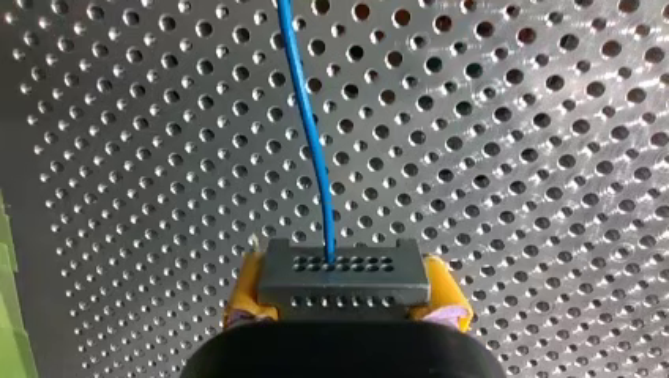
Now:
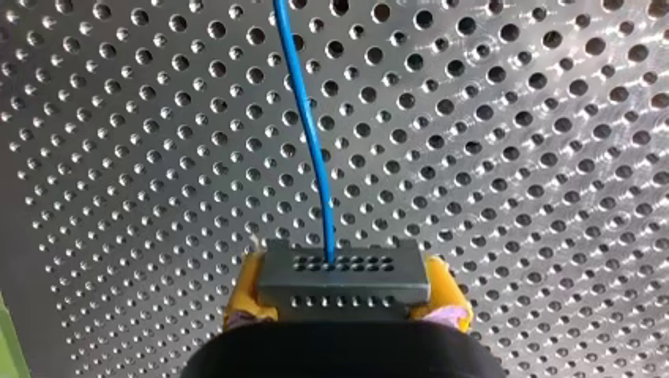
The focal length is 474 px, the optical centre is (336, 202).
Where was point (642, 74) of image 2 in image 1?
[641, 115]
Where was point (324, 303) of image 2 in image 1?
moved
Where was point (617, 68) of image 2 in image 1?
[617, 109]
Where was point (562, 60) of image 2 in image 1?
[565, 101]
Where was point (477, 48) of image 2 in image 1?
[484, 88]
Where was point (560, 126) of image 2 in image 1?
[565, 162]
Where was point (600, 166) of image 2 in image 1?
[604, 199]
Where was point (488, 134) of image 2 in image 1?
[495, 169]
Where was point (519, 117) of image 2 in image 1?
[525, 153]
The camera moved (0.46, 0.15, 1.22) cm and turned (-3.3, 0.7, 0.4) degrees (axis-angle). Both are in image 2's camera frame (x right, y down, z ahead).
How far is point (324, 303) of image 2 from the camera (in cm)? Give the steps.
Same point in image 1: it moved, so can't triangulate
Estimated depth ≈ 11.5 cm
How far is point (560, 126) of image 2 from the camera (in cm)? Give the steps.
Same point in image 1: (565, 162)
Lens distortion: small
With the camera's turn undone = (565, 162) rotated by (3.3, -0.7, -0.4) degrees = (559, 133)
Parallax in y = 133 - 126 = 7 px, too small to triangulate
Estimated depth ≈ 24.8 cm
